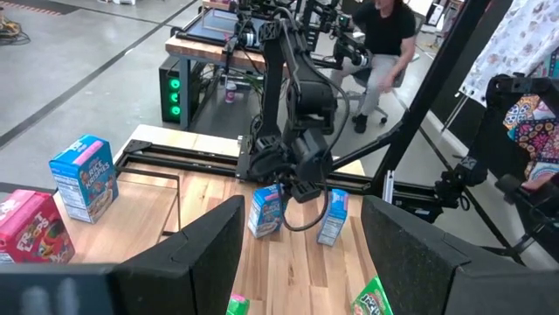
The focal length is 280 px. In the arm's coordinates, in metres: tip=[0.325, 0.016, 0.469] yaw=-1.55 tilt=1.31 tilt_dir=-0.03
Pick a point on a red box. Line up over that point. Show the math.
Red box: at (36, 241)
Where the gripper would land: below the picture
Offset right in the picture ≈ -0.267 m
Offset up in the picture ≈ 0.139 m
Picture right, in the arm's axes = (cos(yaw), sin(yaw)) = (cos(-1.55), sin(-1.55)) = (0.021, -1.000)
Picture up, in the arm's axes = (-sin(yaw), cos(yaw)) = (1.000, 0.021)
Move = offset right × picture right + offset up × picture up = -0.267 × (0.021, -1.000) + 0.139 × (1.000, 0.021) = (0.133, 0.270) m
New position = tip + move = (0.325, 0.016) + (0.133, 0.270) = (0.458, 0.286) m
Distance to move = √(0.133² + 0.270²) = 0.301 m
Lined up before moving (within 0.02 m)? 0.301 ≥ 0.02, so no
